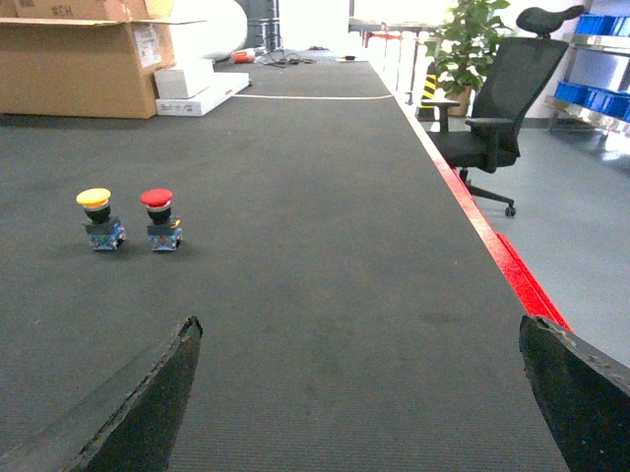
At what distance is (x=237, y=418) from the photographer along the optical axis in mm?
317

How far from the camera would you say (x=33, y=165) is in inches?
31.93

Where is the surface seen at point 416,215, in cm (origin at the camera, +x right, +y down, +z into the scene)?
(15.5, -4.9, 64.3)

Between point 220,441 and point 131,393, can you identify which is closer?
point 131,393

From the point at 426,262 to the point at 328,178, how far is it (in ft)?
1.07

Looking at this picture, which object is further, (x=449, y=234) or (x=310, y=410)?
(x=449, y=234)

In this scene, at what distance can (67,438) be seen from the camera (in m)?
0.06

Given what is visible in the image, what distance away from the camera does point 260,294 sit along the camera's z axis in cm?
45.2

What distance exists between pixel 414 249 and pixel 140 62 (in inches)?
37.18

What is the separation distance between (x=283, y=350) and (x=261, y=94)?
1259 millimetres

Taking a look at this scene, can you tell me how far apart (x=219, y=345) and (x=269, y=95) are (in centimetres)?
122.5

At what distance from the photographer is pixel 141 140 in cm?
96.2

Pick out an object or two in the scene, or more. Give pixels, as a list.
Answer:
- office chair [492, 108]

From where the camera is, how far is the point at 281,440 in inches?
11.89

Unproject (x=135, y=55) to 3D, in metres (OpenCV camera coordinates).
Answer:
(-0.490, -0.505, 1.042)

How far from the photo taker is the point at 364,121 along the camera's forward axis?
112.8cm

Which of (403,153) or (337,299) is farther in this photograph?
(403,153)

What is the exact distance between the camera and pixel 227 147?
0.92 metres
